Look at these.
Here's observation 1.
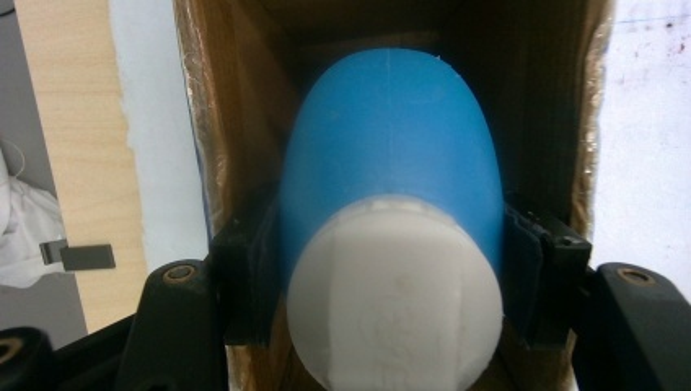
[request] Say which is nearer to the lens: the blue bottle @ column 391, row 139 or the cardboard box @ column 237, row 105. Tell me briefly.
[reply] Going with the blue bottle.
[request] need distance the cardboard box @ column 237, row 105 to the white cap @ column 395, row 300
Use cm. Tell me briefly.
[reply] Looks like 8.0 cm.
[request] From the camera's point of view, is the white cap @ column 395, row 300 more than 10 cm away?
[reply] No.
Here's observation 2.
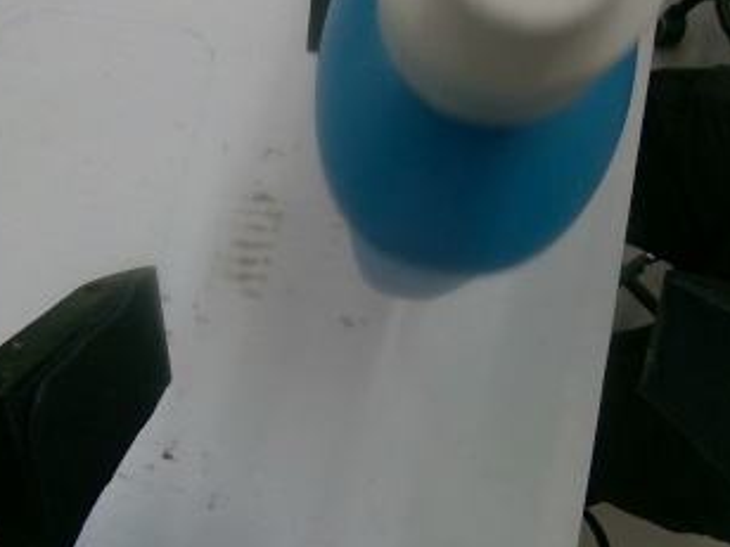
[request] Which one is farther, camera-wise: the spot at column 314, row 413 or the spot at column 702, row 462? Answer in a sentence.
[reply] The farther one is the spot at column 702, row 462.
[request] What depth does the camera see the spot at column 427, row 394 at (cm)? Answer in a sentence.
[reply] Its depth is about 32.5 cm.
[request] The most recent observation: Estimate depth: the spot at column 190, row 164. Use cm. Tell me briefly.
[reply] 36.2 cm from the camera.
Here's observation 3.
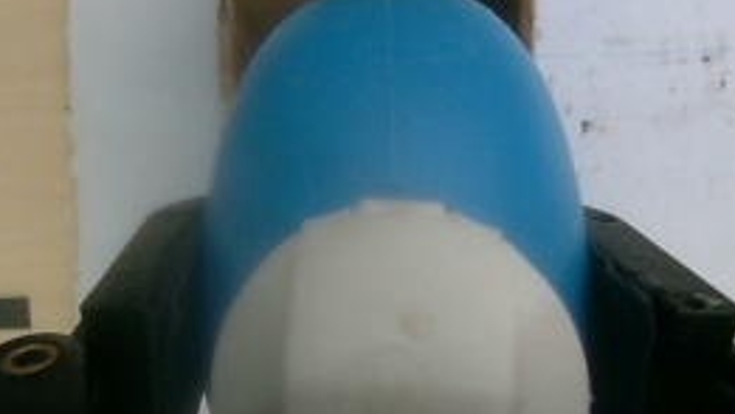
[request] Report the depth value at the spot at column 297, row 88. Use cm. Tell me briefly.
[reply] Maybe 8.3 cm.
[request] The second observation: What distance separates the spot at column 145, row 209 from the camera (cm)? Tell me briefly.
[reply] 35.9 cm from the camera.
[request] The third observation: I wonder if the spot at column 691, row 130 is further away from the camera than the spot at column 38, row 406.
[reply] Yes.
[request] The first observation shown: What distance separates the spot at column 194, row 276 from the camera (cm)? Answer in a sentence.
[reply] It's 6.8 cm away.
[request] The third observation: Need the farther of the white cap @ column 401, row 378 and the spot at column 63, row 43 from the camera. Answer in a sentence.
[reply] That would be the spot at column 63, row 43.
